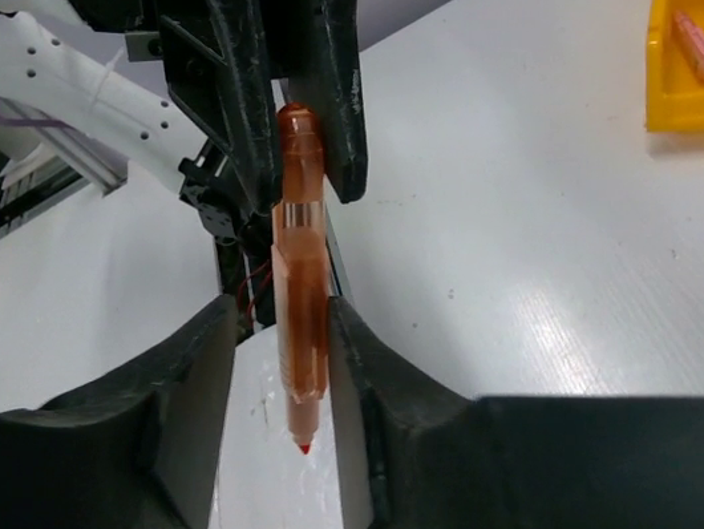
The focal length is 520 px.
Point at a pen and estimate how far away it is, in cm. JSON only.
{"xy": [302, 262], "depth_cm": 13.9}
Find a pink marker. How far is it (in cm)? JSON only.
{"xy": [684, 24], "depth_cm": 44.2}
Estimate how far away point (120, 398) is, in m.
0.08
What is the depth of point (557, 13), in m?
0.56
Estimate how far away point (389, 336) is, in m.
0.45
